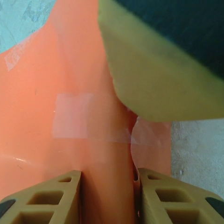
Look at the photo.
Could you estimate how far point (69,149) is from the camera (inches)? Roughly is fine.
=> About 4 inches from the camera.
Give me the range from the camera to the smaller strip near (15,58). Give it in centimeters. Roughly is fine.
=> Looks like 14 centimeters.
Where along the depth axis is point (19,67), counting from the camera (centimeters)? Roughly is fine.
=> 14 centimeters, roughly.
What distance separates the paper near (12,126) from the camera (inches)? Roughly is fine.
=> I'd say 5 inches.
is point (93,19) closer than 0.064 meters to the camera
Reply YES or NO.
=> NO
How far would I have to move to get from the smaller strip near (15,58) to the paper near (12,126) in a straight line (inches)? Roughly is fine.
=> That's roughly 2 inches.
